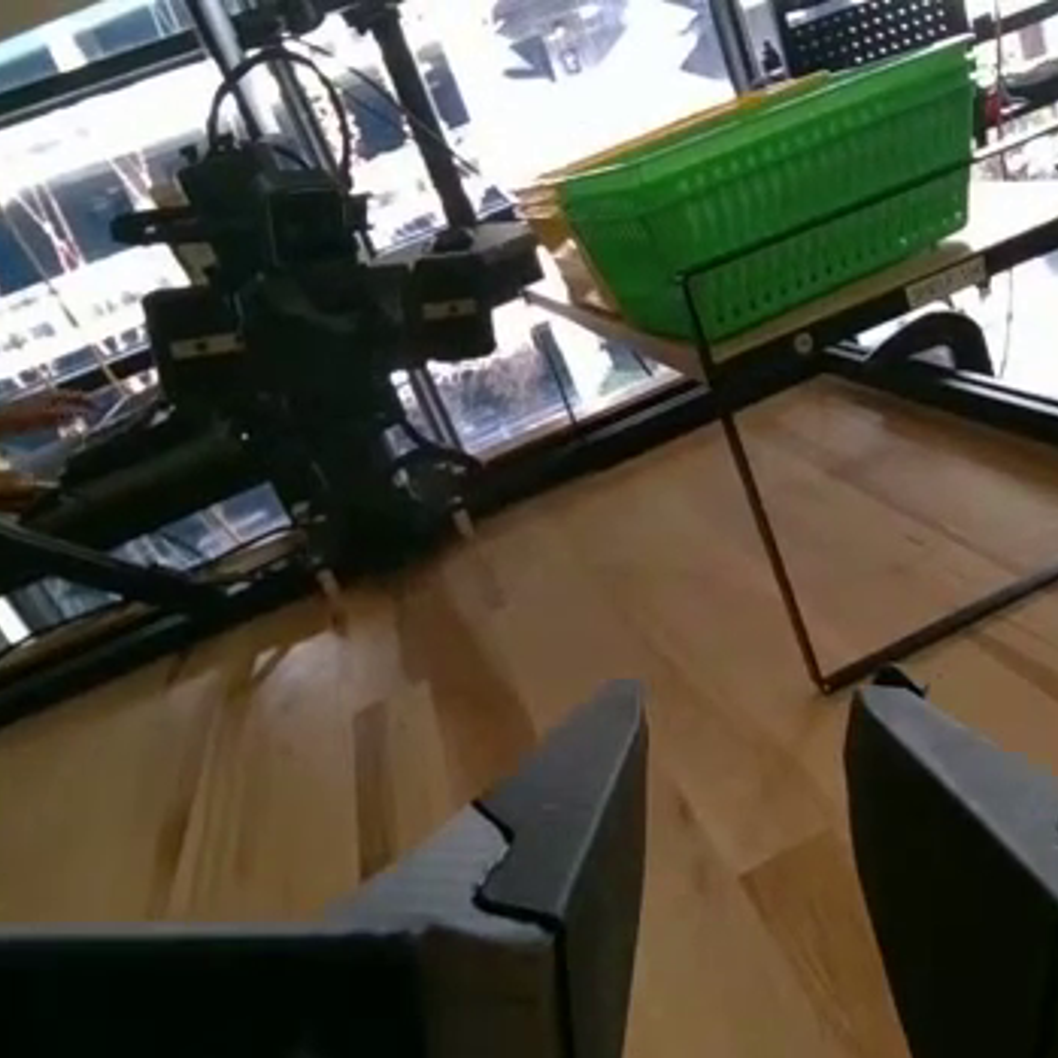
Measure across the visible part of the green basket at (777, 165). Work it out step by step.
True size ≈ 7.1 cm
Edges: (755, 106), (833, 290)
Apparent size = √((833 - 755)² + (290 - 106)²) = 200 px
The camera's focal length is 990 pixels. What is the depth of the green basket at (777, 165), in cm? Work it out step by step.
Depth = focal length × true size / apparent size = 990 × 7.1 / 200 = 35.1 cm
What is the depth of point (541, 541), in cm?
67.6
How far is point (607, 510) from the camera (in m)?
0.689
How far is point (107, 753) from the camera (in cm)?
59.3
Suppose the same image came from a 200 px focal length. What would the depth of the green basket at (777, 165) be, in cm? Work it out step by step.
Depth = focal length × true size / apparent size = 200 × 7.1 / 200 = 7.1 cm
